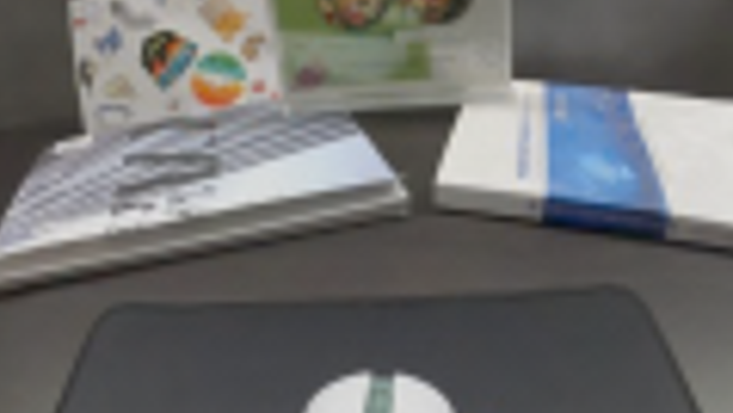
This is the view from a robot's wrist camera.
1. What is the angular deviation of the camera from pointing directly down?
59 degrees
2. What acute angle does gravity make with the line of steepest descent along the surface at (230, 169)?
88 degrees
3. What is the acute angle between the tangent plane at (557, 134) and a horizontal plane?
2 degrees
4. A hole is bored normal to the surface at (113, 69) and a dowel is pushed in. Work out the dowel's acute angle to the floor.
16 degrees
